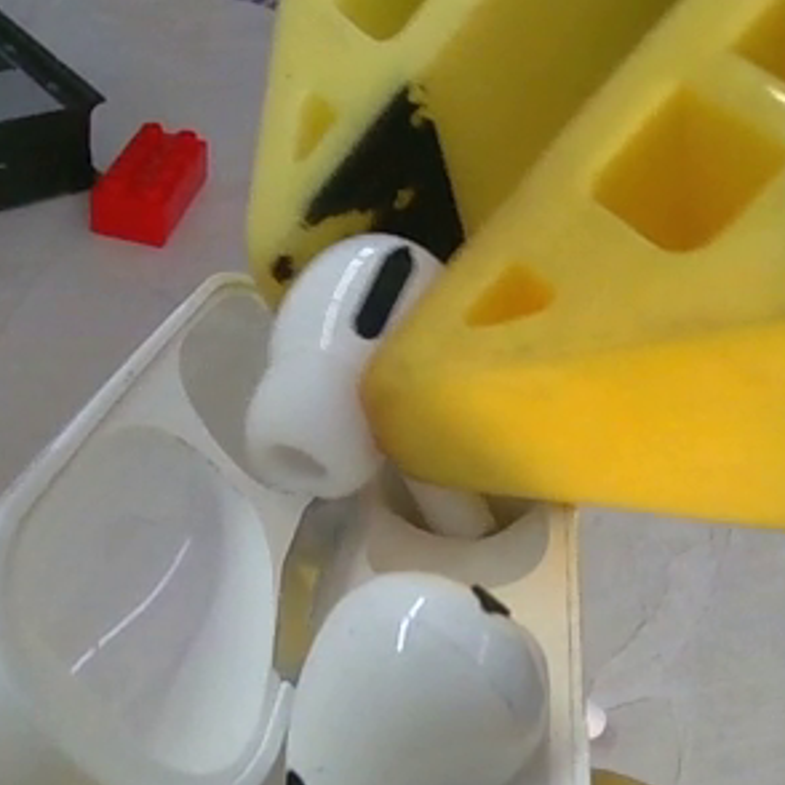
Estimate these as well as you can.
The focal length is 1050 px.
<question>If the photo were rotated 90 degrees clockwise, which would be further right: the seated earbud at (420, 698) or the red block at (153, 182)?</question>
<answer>the red block</answer>
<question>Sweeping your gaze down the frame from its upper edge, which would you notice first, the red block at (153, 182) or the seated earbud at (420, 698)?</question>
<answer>the red block</answer>
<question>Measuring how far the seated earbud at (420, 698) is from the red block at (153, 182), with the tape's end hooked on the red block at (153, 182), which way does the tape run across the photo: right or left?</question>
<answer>right</answer>
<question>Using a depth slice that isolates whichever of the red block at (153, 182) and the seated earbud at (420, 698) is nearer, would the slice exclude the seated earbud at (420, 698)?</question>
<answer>no</answer>
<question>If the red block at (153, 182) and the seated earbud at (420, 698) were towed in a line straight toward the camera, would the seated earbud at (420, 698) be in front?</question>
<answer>yes</answer>
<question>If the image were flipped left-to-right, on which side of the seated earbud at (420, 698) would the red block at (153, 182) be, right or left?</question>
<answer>right</answer>
